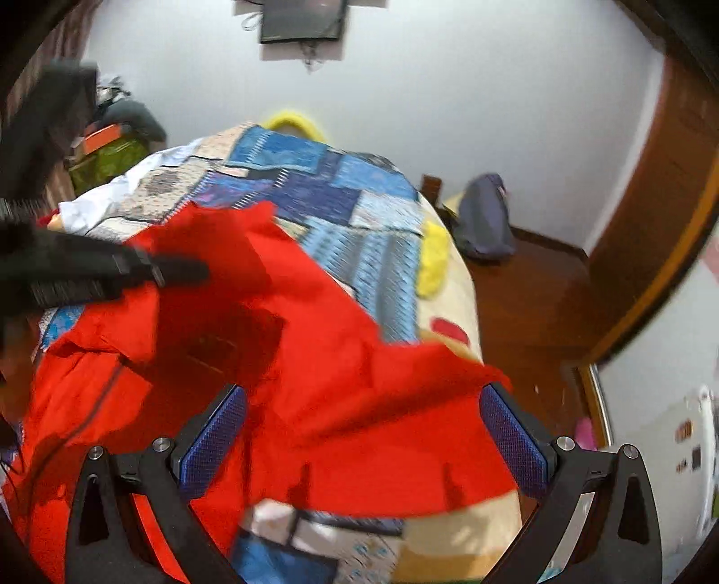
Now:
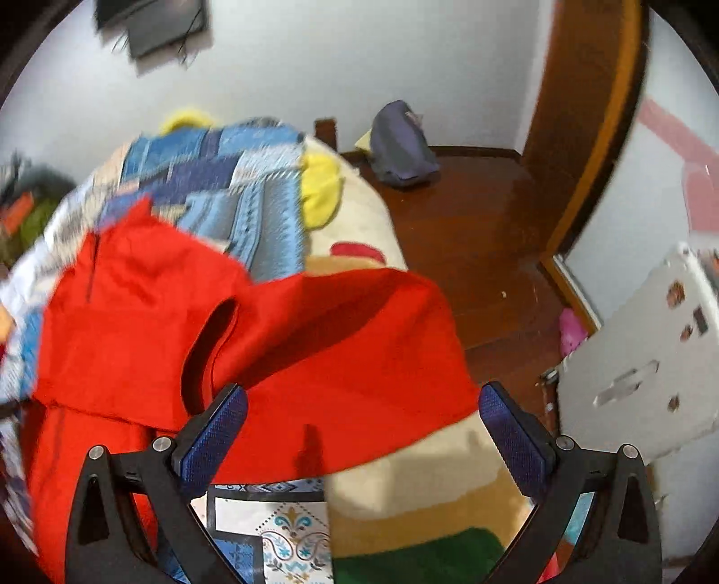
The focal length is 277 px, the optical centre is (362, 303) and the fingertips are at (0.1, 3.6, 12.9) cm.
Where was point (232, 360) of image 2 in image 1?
[354, 406]
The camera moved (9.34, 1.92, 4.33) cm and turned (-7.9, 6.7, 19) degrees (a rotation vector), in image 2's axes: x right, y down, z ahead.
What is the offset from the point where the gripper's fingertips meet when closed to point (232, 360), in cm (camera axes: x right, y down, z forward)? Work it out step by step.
Same point in image 1: (354, 406)
Lens distortion: too large to triangulate
Depth: about 17.8 cm
Right of the camera: about -9.2 cm
Down from the camera: about 4.0 cm
Offset = (right, down, depth) - fingertips = (-9.2, 4.0, 17.8) - (0.1, 3.6, 12.9) = (-9.3, 0.4, 4.9) cm
Is that point where the fingertips would close? no
